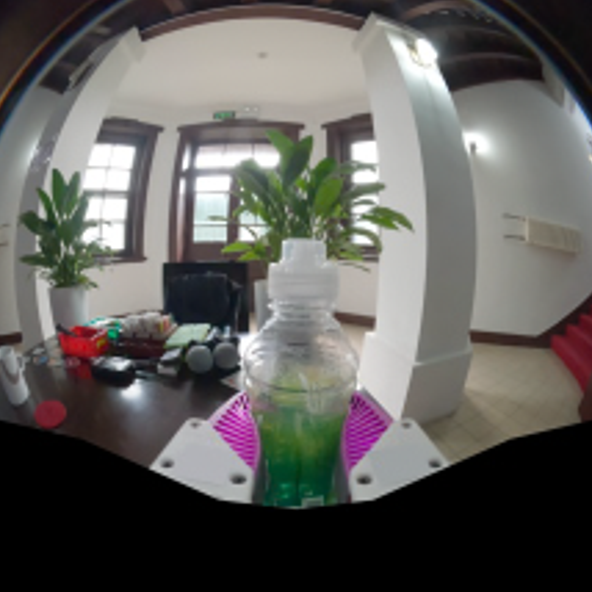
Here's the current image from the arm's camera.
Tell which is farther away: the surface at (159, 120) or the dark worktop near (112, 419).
surface at (159, 120)
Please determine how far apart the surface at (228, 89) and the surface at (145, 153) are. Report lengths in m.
1.53
